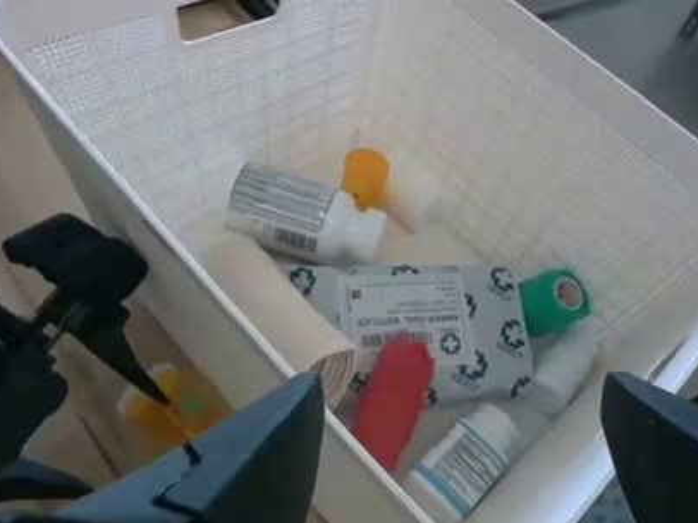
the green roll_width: 2.1 inches
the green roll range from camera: 17.4 inches
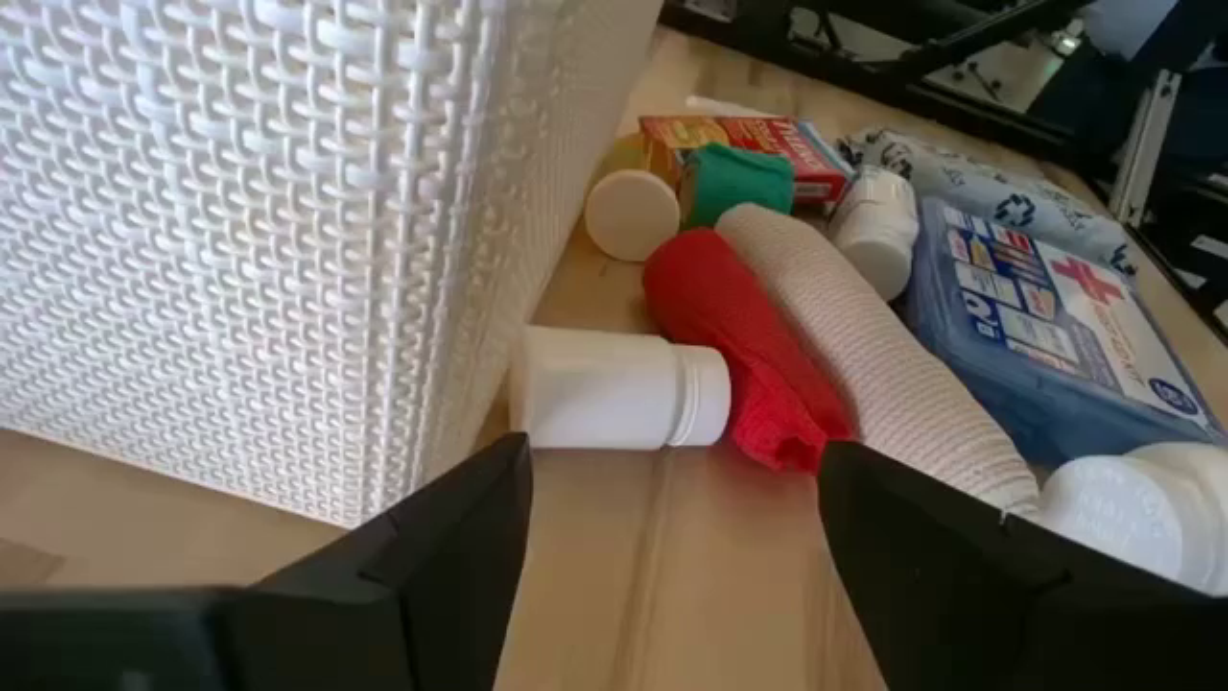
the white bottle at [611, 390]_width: 1.5 inches
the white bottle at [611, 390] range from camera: 7.9 inches
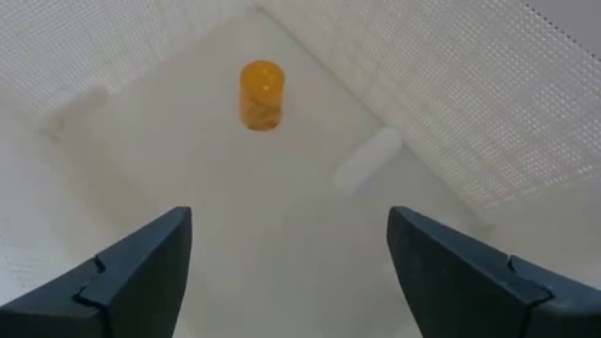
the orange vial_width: 1.3 inches
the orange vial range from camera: 12.5 inches
